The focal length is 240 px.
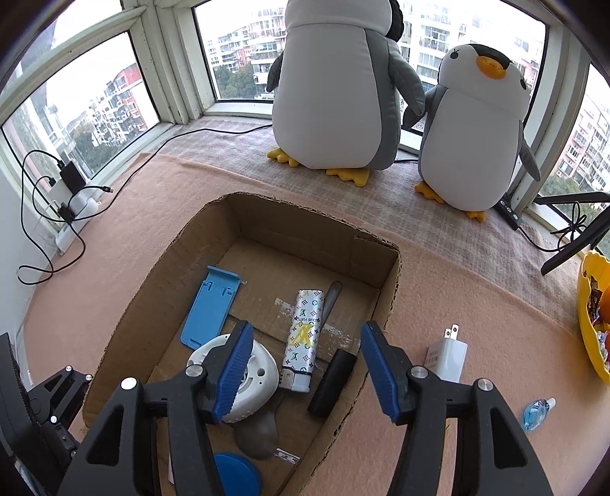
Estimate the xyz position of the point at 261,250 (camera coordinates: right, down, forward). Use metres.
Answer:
(-0.044, -0.015, 0.231)

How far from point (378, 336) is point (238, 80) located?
1.874 feet

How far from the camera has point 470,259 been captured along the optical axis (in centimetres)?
21.8

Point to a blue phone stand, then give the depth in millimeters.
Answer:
[209, 305], 198 millimeters

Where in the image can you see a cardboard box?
[386, 305]

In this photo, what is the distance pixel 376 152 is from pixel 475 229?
159 mm

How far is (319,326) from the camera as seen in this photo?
0.174 metres

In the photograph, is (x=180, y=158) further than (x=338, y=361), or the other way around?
(x=180, y=158)

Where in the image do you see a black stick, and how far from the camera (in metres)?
(331, 380), 0.152 metres

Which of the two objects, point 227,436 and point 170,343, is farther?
point 170,343

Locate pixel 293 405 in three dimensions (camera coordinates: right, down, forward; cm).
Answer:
(-1.0, 10.8, 15.8)

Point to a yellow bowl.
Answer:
[591,328]

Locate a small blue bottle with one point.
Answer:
(538, 412)

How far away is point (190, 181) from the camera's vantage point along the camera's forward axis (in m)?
0.317

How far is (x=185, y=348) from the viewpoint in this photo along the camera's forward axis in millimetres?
186

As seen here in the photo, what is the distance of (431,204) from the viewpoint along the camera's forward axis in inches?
10.36

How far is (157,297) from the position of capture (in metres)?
0.169

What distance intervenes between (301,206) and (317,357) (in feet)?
0.383

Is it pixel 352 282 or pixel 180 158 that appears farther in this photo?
pixel 180 158

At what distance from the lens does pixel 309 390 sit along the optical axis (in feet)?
0.481

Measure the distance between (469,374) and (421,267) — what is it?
117 millimetres

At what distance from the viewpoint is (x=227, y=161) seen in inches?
13.27

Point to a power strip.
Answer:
[66,239]
